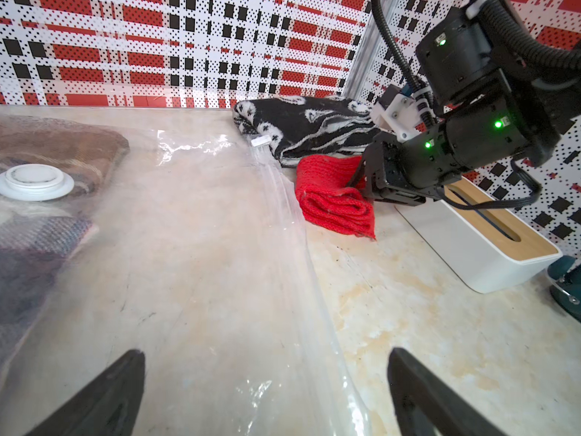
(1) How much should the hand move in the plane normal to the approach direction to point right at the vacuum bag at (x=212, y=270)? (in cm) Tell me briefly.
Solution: Go 5.4 centimetres to the left and 7.7 centimetres down.
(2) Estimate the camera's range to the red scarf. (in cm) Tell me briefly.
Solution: 33.9 centimetres or so.
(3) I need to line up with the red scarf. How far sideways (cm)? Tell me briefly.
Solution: My estimate is 9.4 centimetres to the right.
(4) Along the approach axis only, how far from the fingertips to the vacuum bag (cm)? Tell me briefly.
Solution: 15.3 centimetres ahead.
